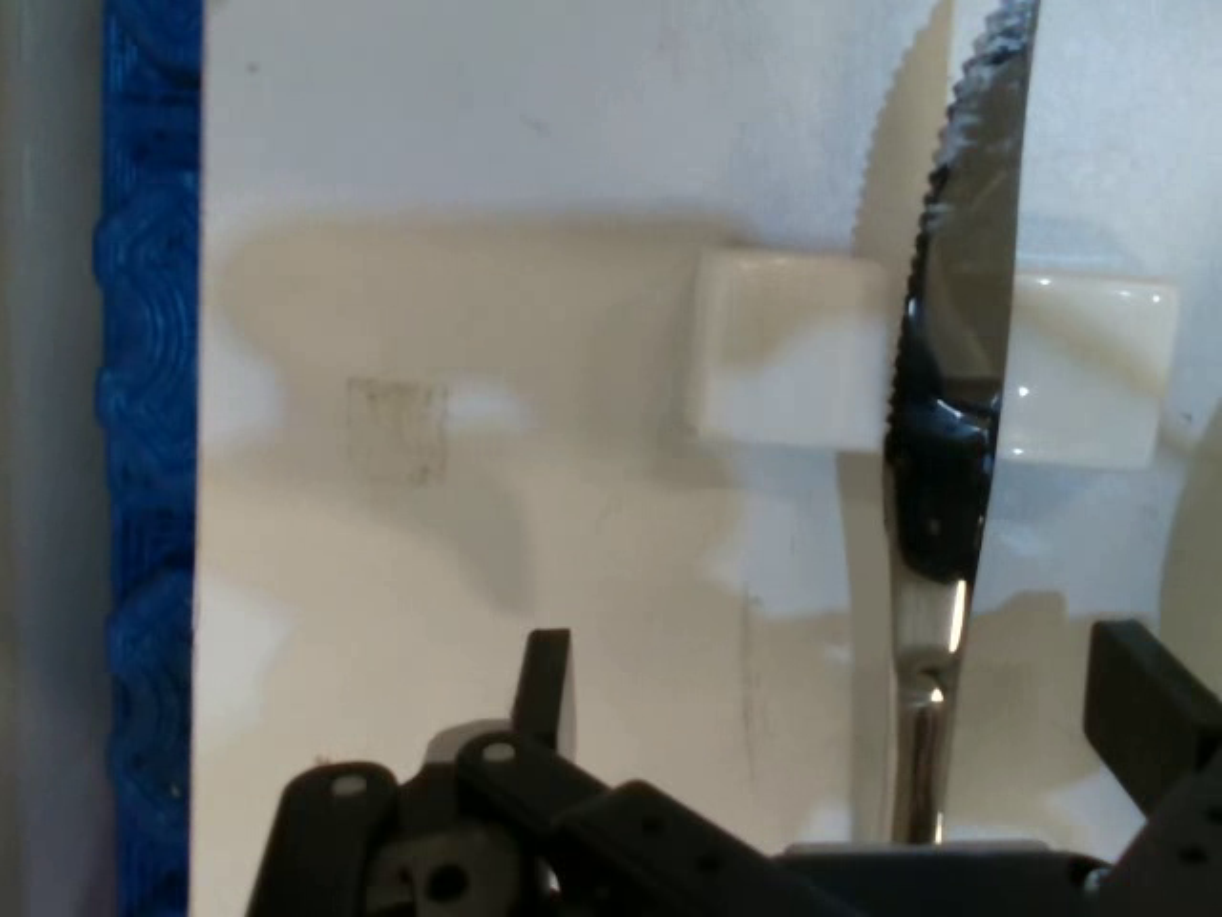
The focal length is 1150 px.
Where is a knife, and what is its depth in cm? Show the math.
Position in the image: (940, 453)
Endpoints: (890, 411), (997, 424)
Span in the image = sqrt((997 - 890)**2 + (424 - 411)**2) = 108 px
Physical span ~ 1.6 cm
Distance from the camera = focal length * physical span / span in the image = 1150 * 1.6 / 108 = 17.0 cm
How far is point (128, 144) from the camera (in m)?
0.431
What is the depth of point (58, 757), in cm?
47.0
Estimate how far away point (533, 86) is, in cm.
20.0
